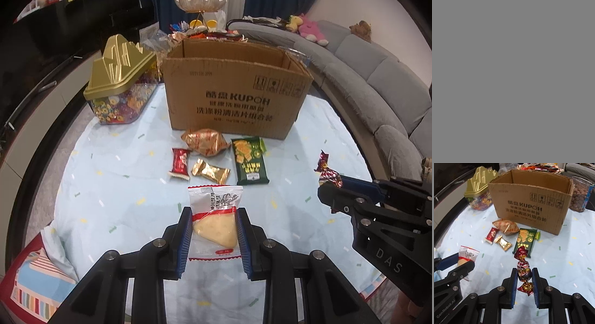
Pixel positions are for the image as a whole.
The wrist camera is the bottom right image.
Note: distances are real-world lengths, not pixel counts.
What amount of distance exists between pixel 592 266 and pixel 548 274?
0.484ft

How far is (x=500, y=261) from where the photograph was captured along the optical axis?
264 millimetres

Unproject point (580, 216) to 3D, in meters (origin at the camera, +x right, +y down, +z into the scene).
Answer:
(0.269, -0.115, 0.310)

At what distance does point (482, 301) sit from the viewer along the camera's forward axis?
6.8 centimetres

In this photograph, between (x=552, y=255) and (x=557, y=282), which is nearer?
(x=557, y=282)

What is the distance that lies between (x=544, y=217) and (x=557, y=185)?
0.151 m

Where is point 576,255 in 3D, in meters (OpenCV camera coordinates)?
(0.182, 0.036, 0.233)

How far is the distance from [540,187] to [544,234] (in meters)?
0.154

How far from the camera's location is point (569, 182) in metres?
0.225

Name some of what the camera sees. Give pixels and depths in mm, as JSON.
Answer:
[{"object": "red-and-gold foil twist candy", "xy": [524, 270], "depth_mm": 111}]

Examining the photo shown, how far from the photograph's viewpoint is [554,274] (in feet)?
0.721

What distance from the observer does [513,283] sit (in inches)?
3.48

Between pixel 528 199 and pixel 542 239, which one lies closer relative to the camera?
pixel 528 199

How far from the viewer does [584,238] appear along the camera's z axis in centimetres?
25.7

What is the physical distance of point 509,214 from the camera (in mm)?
308

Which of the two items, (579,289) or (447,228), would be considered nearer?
(579,289)

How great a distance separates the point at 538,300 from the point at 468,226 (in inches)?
15.43

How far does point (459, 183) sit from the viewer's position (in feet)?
3.272
